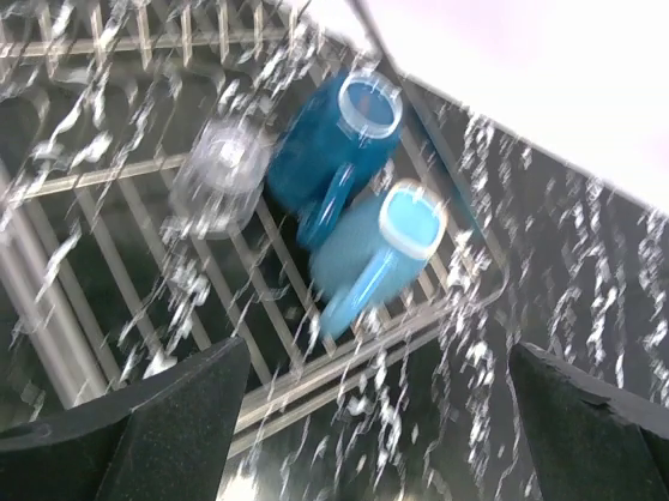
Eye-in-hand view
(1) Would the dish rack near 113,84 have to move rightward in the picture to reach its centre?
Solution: yes
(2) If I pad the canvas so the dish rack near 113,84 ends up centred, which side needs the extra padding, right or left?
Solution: left
